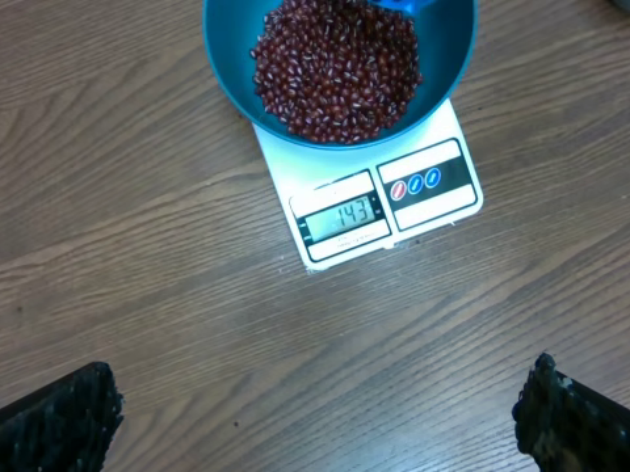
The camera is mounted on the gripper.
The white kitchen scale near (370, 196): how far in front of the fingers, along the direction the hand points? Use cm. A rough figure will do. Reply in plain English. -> Along the tool axis, the white kitchen scale near (370, 196) sits beyond the tool tip by 25 centimetres.
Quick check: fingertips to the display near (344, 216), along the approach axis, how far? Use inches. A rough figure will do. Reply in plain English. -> The forward distance from the fingertips along the gripper's pointing direction to the display near (344, 216) is 9 inches.
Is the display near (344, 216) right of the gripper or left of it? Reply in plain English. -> Aligning the TCP with the display near (344, 216) requires a shift to the right.
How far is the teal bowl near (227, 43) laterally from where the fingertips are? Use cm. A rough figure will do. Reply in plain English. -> Lining my fingers up with the teal bowl near (227, 43) takes a sideways move of 7 centimetres to the left.
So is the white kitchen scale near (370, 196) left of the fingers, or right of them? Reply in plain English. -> With respect to the fingers, the white kitchen scale near (370, 196) is located on the right.
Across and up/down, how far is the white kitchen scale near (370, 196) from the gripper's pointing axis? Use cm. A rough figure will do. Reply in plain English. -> To center the white kitchen scale near (370, 196) on the tool axis, the gripper moves 3 centimetres to the right and 5 centimetres down.
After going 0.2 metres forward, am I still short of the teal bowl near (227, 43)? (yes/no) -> yes
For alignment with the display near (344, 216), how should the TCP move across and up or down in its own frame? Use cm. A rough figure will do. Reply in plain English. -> To center the display near (344, 216) on the tool axis, the gripper moves 1 centimetre to the right and 6 centimetres down.
